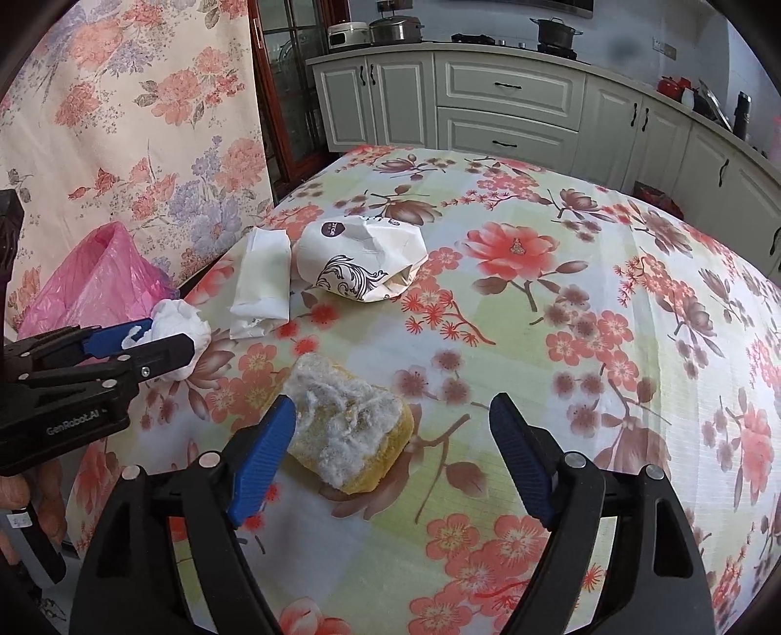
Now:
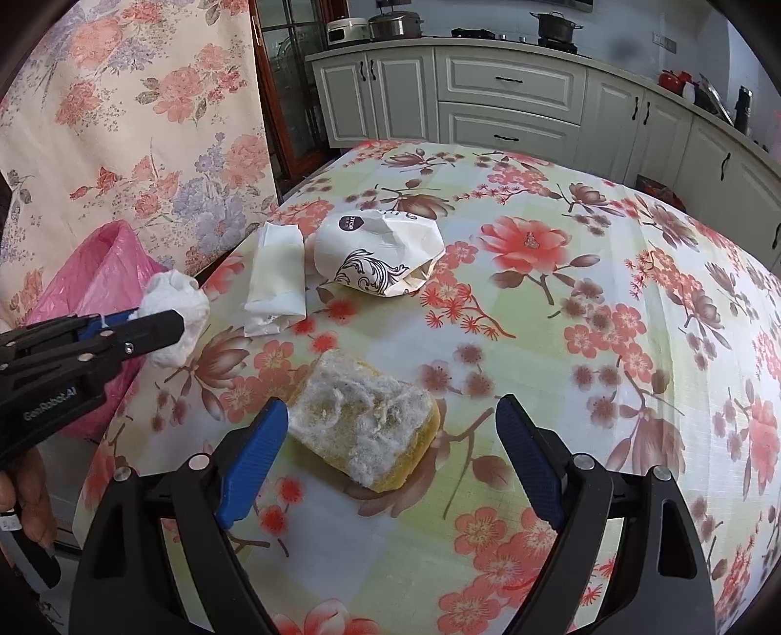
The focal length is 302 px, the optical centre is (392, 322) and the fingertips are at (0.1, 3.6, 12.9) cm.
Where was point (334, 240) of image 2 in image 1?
[316, 246]
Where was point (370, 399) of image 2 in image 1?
[343, 403]
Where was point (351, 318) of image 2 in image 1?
[333, 322]
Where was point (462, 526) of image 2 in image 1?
[433, 532]
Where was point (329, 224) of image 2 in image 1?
[312, 230]
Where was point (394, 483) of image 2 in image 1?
[364, 485]
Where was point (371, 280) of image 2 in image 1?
[350, 285]
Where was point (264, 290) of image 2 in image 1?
[250, 294]
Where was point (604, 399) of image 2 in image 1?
[585, 408]
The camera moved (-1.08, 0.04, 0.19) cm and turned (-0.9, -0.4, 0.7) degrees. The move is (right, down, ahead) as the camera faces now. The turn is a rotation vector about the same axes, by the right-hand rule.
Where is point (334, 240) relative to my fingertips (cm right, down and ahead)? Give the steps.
Match in image 1: (316, 246)
Lens distortion: too large to triangulate
Depth ≈ 16.9 cm
Right of the camera ≈ -3.4 cm
Down from the camera ≈ -4.8 cm
Offset = (right, down, depth) − fingertips = (-3.4, -4.8, 16.9) − (0.1, 3.6, 12.9) = (-3.5, -8.4, 4.0) cm
If I closed now, would that point be between the fingertips? no
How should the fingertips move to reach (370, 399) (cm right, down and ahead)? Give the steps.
Match in image 1: (343, 403)
Lens distortion: small
With the camera's turn undone = (343, 403) rotated by (0.9, 0.4, -0.7) degrees = (346, 398)
Disparity in x = 346 − 370 = -24 px
Pixels from centre = 346 − 392 = -46 px
Depth = (focal length × move right − pixels from centre × move ahead) ÷ disparity = (302 × (-1.08) − (-46) × 0.19) ÷ (-24) = (-326.16 − (-8.74)) ÷ (-24) = -317.42 ÷ (-24) = 13.2 cm
Right of the camera = (x − centre x) × depth ÷ focal length = (370 − 392) × 13.2 ÷ 302 = -1.0 cm
Down from the camera = (y − centre y) × depth ÷ focal length = (399 − 322) × 13.2 ÷ 302 = 3.4 cm
Offset = (right, down, depth) − fingertips = (-1.0, 3.4, 13.2) − (0.1, 3.6, 12.9) = (-1.1, -0.2, 0.3) cm
If I closed now, would that point be between the fingertips? yes
